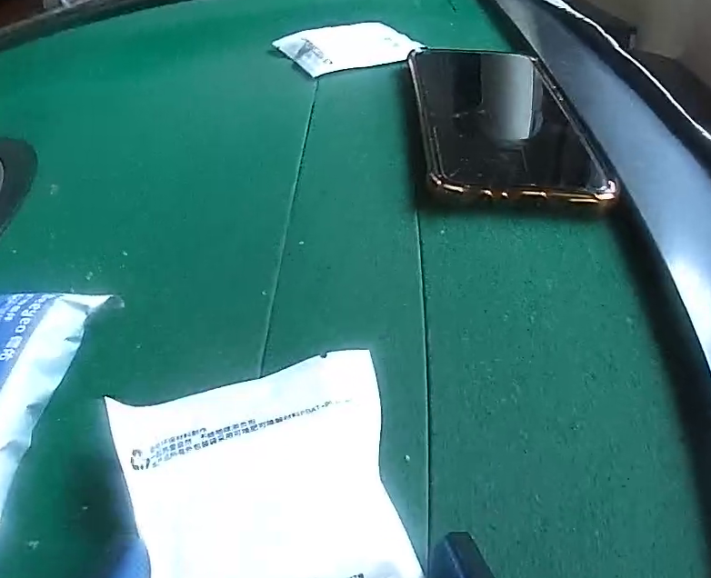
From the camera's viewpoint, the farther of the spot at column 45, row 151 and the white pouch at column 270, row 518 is the spot at column 45, row 151.
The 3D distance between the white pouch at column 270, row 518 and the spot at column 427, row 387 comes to 6.1 centimetres.
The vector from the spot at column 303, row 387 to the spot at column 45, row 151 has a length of 25.8 centimetres.
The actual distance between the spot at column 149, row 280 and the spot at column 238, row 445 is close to 9.5 centimetres.
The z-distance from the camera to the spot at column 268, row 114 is 29.1 centimetres.
